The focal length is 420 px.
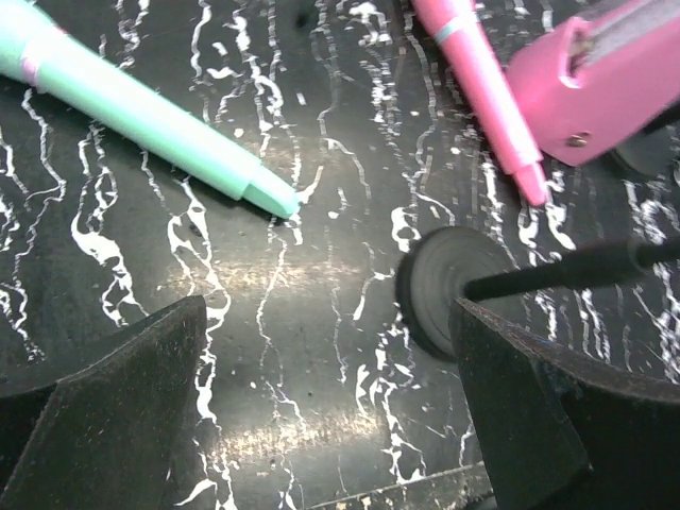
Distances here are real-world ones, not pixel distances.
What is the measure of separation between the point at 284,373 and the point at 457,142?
24.8cm

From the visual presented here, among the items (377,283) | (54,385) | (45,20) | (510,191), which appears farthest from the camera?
(510,191)

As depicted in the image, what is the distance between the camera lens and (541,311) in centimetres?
36.4

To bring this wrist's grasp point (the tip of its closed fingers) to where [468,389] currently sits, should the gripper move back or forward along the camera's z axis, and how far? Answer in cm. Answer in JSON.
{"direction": "back", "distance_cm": 1.9}

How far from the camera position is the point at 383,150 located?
1.115ft

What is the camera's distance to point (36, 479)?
0.218 feet

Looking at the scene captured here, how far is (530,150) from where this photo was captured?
0.36 metres

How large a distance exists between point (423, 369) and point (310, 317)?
3.79 inches

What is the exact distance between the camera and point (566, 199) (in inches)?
15.93

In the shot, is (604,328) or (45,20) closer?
(45,20)

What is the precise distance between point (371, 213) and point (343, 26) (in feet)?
0.55

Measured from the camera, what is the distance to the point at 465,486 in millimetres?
311

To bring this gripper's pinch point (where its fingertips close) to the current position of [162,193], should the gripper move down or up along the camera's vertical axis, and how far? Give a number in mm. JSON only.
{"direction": "up", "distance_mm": 60}

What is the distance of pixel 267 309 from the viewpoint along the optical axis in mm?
281

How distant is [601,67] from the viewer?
1.060 ft

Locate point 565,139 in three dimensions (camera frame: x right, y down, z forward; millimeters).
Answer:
(216, -110, 382)

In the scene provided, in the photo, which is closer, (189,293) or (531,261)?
(189,293)

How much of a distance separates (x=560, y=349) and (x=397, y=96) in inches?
11.99

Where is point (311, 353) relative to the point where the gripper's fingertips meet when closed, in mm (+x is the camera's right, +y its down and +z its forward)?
(-12, 47, 136)

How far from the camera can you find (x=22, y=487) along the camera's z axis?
0.07 m

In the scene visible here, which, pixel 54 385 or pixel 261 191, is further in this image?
pixel 261 191

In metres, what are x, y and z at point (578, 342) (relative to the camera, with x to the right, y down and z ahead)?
(0.222, 0.076, 0.372)

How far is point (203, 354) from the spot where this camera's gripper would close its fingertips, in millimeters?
143

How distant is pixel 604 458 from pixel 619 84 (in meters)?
0.36

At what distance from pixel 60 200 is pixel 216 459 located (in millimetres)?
184

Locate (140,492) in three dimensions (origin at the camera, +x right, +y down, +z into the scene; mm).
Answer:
(-46, 57, 100)

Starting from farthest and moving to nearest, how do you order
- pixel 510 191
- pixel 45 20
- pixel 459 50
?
pixel 510 191, pixel 459 50, pixel 45 20
